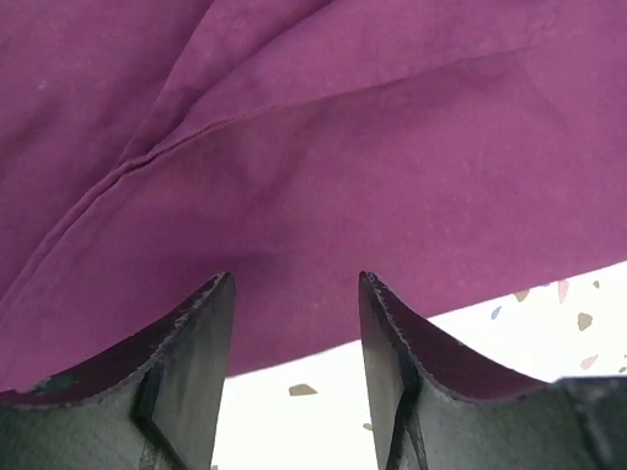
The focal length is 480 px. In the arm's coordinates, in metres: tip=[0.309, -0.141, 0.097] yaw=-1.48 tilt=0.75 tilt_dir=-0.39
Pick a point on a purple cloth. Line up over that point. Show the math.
Purple cloth: at (445, 99)
Spot straight below the gripper: (262, 248)
Offset right in the picture ≈ 0.075 m
Offset up in the picture ≈ 0.056 m
Picture right, in the arm's axes = (cos(yaw), sin(yaw)) = (cos(-1.48), sin(-1.48)) = (0.091, -0.996)
Picture up, in the arm's axes = (-sin(yaw), cos(yaw)) = (0.996, 0.091)
Move = offset right * picture right + offset up * picture up = 0.075 * (0.091, -0.996) + 0.056 * (0.996, 0.091) = (0.063, -0.070) m
Goal = tip + move = (0.309, -0.141) + (0.063, -0.070) = (0.372, -0.211) m
Length of the move = sqrt(0.063^2 + (-0.070)^2) = 0.094 m
Lined up before moving (within 0.02 m)? 0.094 >= 0.02, so no
